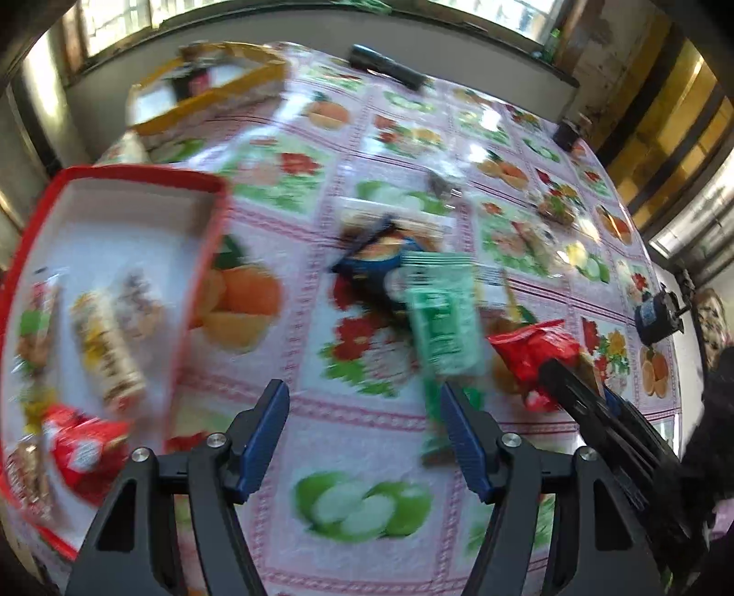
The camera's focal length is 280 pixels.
How much more remote from the camera is point <418, 137> than point <274, 370>? ~13.1 centimeters
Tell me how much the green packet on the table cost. The photo doesn't show what the green packet cost.
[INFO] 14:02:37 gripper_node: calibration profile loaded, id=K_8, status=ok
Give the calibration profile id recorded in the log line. K_8
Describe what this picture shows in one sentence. A gripper's dark fingers reach over a table with a fruit-and-flower patterned cloth, where small packaged items are scattered beside a white tray with a red rim that holds a few more.
Determine the distance from point <379, 171> to the shallow red-rimmed white tray located at <137, 176>. ~22.1 centimeters
what is distance of point <379, 171> to the camera ~25.5 centimeters
